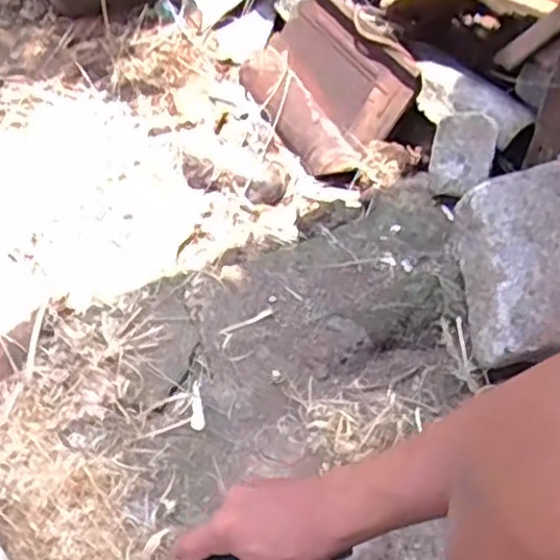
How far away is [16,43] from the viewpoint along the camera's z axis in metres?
1.23

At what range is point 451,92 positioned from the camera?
101.5cm

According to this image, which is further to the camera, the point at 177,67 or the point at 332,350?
the point at 177,67

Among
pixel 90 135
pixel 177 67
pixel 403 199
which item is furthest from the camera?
pixel 177 67

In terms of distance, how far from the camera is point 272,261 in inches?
36.89

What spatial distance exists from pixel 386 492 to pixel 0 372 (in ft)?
1.60

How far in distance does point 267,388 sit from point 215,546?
27.1 centimetres

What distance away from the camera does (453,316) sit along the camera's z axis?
844 millimetres

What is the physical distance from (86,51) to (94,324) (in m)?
0.55

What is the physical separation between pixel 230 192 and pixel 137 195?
0.13 meters

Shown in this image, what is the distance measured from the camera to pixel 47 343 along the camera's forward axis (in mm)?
837

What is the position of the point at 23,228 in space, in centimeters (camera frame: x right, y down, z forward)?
(-33.9, -6.7, 99.1)

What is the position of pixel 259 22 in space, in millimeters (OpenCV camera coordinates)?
(-34, -413, 1232)

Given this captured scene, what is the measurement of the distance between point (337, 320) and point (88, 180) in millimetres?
436

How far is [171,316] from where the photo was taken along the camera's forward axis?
2.906ft

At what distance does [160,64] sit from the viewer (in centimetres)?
123.5

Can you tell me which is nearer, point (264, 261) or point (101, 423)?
point (101, 423)

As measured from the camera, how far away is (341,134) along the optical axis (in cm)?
108.3

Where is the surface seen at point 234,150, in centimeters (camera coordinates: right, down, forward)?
(-6.8, -19.0, 111.8)

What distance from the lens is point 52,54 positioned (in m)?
1.22

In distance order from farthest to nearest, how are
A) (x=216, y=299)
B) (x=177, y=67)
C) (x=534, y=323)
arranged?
(x=177, y=67), (x=216, y=299), (x=534, y=323)

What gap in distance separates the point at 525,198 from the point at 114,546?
1.821 feet

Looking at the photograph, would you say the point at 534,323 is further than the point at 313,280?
No
